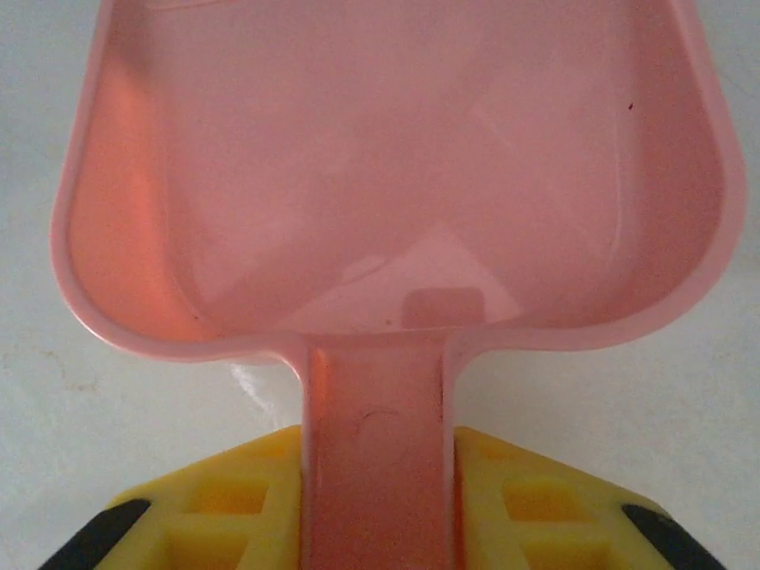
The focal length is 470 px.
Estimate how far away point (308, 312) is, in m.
0.118
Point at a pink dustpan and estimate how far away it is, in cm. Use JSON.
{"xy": [392, 154], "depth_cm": 12.4}
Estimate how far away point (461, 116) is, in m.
0.124
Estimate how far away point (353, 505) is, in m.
0.073
